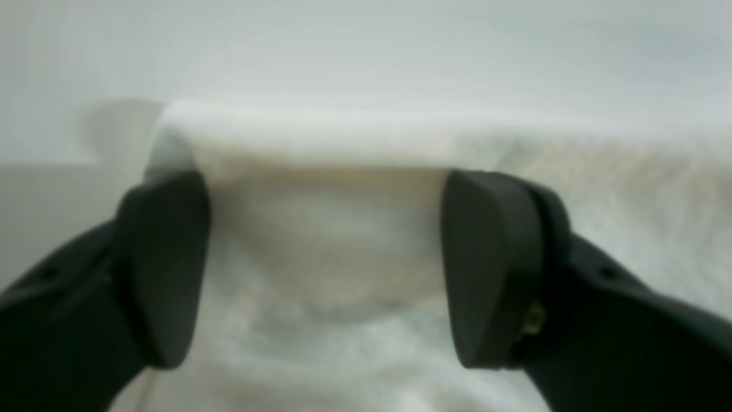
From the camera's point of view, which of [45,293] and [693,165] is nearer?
[45,293]

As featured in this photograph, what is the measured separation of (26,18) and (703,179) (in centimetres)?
18.6

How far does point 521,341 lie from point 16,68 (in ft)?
0.47

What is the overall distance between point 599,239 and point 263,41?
4.20 inches

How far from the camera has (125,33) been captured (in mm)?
120

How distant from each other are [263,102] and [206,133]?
0.057 ft

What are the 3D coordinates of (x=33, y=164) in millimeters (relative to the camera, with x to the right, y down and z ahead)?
(-93, -12, 123)

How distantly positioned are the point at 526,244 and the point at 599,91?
7.3 cm

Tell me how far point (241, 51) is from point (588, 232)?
0.11m

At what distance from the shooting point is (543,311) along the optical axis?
8.1cm

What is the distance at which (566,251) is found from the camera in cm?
7.9

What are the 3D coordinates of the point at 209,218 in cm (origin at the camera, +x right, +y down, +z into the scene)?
(-4.2, 0.3, 12.2)

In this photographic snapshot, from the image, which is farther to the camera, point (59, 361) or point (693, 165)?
point (693, 165)

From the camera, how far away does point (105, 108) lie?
0.12 m

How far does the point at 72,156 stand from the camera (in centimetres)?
12.3

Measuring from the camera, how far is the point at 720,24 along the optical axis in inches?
5.03

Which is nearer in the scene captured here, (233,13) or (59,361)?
(59,361)

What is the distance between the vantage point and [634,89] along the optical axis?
129 mm

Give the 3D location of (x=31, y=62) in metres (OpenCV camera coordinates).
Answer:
(-0.090, -0.039, 0.119)

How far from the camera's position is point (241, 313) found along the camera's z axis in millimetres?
128

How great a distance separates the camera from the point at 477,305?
8.6 centimetres
